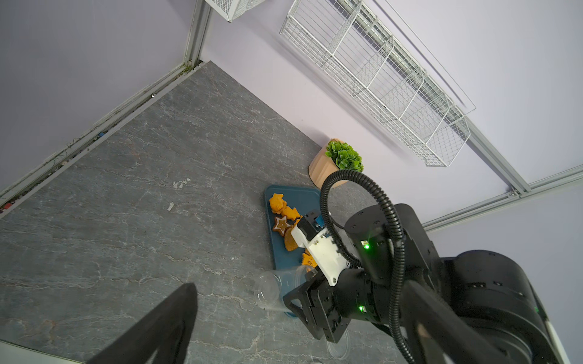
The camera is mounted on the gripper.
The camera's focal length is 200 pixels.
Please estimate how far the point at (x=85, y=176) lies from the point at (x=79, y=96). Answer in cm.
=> 13.4 centimeters.
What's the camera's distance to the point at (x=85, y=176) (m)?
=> 0.355 meters.
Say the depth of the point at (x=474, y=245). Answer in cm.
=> 81.0 centimeters.
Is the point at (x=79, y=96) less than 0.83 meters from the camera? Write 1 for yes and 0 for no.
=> 1
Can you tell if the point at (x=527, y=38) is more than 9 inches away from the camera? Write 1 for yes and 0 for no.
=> 1
